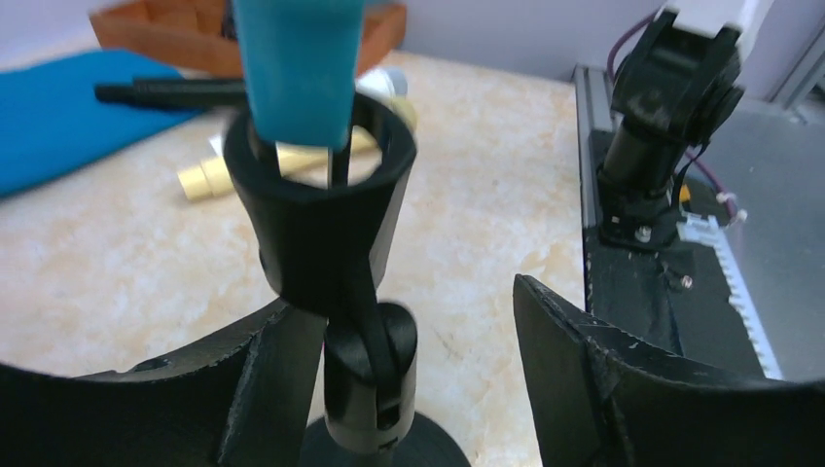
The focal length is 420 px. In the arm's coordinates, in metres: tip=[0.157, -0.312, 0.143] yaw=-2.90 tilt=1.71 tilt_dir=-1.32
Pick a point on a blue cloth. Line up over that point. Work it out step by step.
Blue cloth: pixel (64, 130)
Going straight down, the gripper lands at: (406, 433)
Offset right in the image ≈ -0.321 m
Offset up in the image ≈ 0.250 m
Image right, in the arm's axes = (cos(yaw), sin(yaw)) = (cos(-2.90), sin(-2.90)) = (-0.971, -0.239)
Image up, in the arm's axes = (-sin(yaw), cos(yaw)) = (0.239, -0.971)
Move = offset right × image right + offset up × image up = -0.321 × (-0.971, -0.239) + 0.250 × (0.239, -0.971) = (0.371, -0.166) m
Goal = tip + move = (0.157, -0.312) + (0.371, -0.166) = (0.528, -0.478) m
Length of the move = √(0.371² + (-0.166)²) = 0.406 m
Lined up already (within 0.02 m)? 0.406 ≥ 0.02, so no
